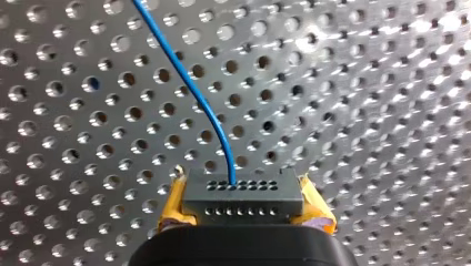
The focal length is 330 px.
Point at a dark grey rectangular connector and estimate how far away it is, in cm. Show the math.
Pixel: (262, 201)
Opposite edges: (183, 197), (302, 197)
Apparent size = 302 - 183 = 119 px
True size ~ 4.3 cm
Depth = focal length * true size / apparent size = 330 * 4.3 / 119 = 11.9 cm
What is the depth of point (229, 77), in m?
0.202
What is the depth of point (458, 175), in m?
0.240
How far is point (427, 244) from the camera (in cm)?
25.1
